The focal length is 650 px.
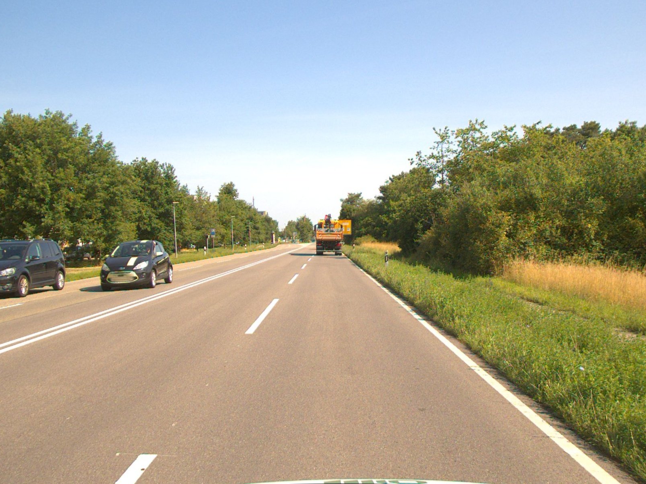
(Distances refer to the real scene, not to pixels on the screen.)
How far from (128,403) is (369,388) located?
7.82 feet

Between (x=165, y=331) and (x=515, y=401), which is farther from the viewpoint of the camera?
(x=165, y=331)

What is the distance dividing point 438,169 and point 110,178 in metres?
25.2

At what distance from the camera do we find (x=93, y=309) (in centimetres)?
1456

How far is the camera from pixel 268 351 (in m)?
8.97

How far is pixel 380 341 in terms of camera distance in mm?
9772

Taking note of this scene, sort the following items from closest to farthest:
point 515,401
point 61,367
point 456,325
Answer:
point 515,401
point 61,367
point 456,325

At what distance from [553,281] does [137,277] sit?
1287 cm

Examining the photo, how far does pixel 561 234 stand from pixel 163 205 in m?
55.0

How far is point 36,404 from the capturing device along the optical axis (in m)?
6.17

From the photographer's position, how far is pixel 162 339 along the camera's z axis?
9960mm

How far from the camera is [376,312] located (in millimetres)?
13760

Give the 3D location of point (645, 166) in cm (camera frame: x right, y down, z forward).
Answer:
(1206, -269, 2406)

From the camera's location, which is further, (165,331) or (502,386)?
(165,331)

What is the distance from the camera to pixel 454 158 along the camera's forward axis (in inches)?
2003

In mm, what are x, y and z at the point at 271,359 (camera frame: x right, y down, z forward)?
(-656, 1442, 8415)

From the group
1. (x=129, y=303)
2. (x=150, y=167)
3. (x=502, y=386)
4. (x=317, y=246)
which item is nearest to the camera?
(x=502, y=386)

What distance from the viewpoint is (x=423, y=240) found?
1801 inches

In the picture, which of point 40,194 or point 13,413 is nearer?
point 13,413

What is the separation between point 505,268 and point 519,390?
17715 mm

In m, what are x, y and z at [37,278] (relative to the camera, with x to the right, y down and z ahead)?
(-8.66, 1.06, 20.03)

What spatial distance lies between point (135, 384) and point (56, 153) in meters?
43.4

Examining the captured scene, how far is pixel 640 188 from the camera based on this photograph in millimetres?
23636
